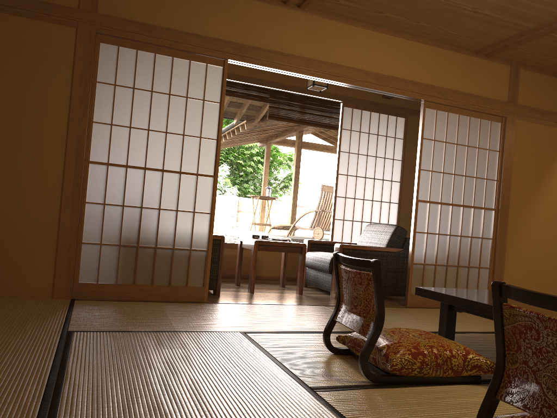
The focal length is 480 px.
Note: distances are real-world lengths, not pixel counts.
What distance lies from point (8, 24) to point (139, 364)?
261 cm

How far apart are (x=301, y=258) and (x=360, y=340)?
7.54 feet

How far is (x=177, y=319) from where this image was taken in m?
3.09

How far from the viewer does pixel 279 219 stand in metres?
12.3

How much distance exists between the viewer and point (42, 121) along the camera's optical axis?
3377 mm

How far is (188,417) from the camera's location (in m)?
1.60

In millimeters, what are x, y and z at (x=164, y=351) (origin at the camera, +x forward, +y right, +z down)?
(2340, -553, 646)

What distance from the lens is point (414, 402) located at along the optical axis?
193 centimetres

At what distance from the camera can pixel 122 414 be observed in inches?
62.3

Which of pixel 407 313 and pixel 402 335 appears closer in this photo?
pixel 402 335

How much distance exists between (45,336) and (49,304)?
85 cm

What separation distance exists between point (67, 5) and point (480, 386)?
3538 millimetres

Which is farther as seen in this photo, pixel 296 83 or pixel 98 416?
pixel 296 83

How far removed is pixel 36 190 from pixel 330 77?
2500 millimetres

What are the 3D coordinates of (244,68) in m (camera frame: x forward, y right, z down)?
(5.62, -0.40, -1.74)

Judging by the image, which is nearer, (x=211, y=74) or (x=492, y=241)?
(x=492, y=241)

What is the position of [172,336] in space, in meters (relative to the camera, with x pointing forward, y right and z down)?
(2.65, -0.58, 0.65)

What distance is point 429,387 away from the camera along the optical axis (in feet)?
7.02

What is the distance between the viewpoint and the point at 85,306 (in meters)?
3.27

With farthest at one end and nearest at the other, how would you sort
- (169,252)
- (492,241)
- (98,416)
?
(169,252)
(492,241)
(98,416)

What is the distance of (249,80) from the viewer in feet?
18.5

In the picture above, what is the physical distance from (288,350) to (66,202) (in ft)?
6.43

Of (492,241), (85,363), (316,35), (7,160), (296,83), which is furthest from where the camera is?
(296,83)
